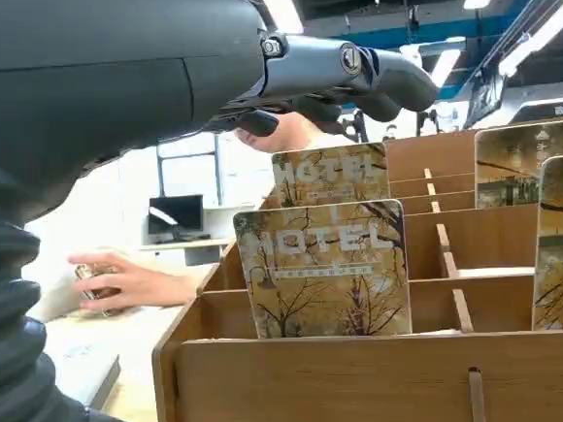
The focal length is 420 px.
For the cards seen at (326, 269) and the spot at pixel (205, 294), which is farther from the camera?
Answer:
The spot at pixel (205, 294).
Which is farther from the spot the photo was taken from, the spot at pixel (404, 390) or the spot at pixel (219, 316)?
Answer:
The spot at pixel (219, 316).
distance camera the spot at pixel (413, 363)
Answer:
111 millimetres.
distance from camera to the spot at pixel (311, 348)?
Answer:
120 millimetres.
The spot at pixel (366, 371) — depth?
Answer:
115 millimetres.
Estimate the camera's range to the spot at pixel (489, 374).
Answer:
105 millimetres.
